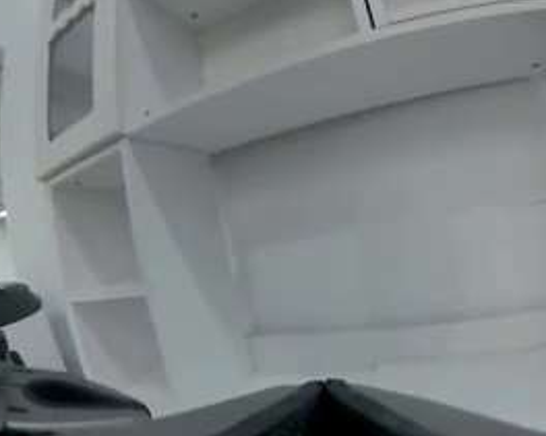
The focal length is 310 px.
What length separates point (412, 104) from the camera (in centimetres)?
50.8

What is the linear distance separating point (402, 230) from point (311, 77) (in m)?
0.31

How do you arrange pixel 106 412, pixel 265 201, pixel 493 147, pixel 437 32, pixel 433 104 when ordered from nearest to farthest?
pixel 106 412, pixel 437 32, pixel 493 147, pixel 433 104, pixel 265 201

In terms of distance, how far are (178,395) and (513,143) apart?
712 mm

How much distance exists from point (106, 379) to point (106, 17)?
0.71 meters

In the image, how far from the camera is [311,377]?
0.59 metres

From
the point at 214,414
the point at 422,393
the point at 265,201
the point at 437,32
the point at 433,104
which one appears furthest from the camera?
the point at 265,201

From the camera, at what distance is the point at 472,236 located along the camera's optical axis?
0.47 metres

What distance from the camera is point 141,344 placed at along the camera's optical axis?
0.72m

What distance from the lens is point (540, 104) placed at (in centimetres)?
40.0

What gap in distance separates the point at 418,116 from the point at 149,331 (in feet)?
2.55

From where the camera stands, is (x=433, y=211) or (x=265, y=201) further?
(x=265, y=201)

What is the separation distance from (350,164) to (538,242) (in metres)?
0.37

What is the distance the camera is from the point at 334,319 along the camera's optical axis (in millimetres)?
602

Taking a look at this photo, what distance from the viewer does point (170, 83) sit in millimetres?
595

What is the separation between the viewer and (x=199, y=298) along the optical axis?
0.57 meters

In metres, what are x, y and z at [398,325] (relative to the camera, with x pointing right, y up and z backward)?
(0.234, -0.207, -0.542)

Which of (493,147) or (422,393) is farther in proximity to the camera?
(493,147)

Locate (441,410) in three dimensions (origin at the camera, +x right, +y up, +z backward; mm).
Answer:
(49, -59, -76)

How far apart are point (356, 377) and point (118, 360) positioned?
52.3cm

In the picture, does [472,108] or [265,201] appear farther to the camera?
[265,201]

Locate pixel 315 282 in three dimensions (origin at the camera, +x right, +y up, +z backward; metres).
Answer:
(0.083, -0.130, -0.615)

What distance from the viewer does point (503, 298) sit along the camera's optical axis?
0.45 m
